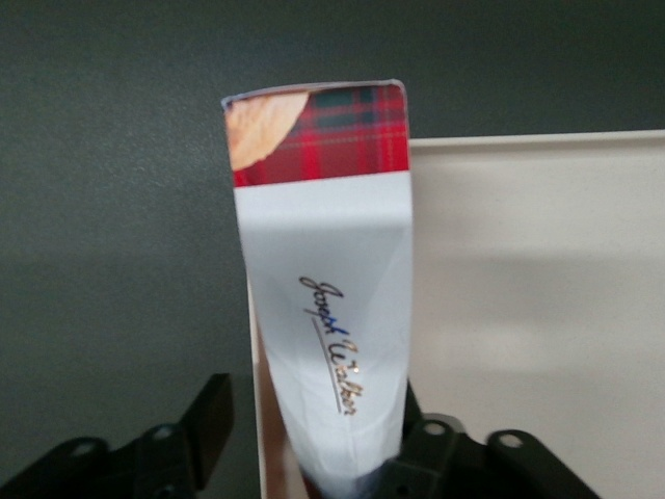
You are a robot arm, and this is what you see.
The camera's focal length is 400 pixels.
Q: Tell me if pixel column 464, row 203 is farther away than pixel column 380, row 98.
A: Yes
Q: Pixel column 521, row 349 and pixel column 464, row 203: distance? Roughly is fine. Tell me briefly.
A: Around 0.07 meters.
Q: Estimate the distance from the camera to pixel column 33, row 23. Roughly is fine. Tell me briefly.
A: Roughly 0.18 meters from the viewpoint.
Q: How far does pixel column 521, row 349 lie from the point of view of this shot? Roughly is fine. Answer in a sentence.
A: The camera is 0.19 meters from pixel column 521, row 349.
